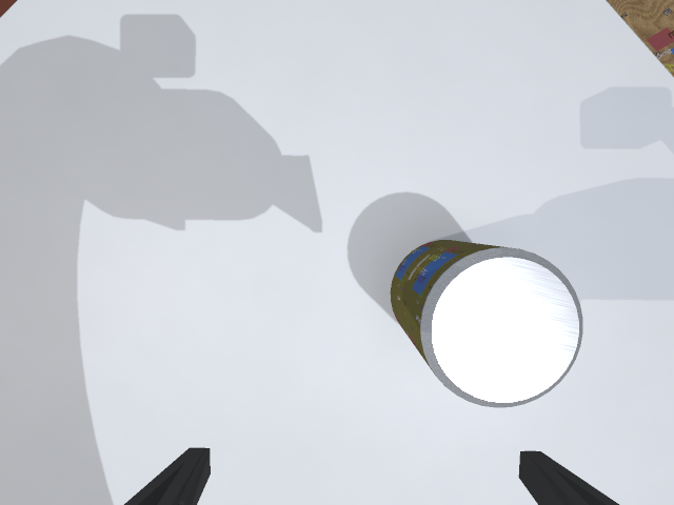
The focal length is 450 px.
The estimated depth of the can @ [489, 320] from the camera is 7.9 in.
Relative to the spot at [511, 316], the spot at [557, 448] is further back by 4.7 in.
The spot at [586, 259] lies at roughly 12.3 in from the camera.
Seen from the camera, the spot at [609, 306] lies at a depth of 12.4 in.
The image puts the spot at [228, 55] at a depth of 11.8 in.
The spot at [521, 139] lies at roughly 12.1 in from the camera.
The z-distance from the camera to the spot at [118, 301] is 12.1 in.
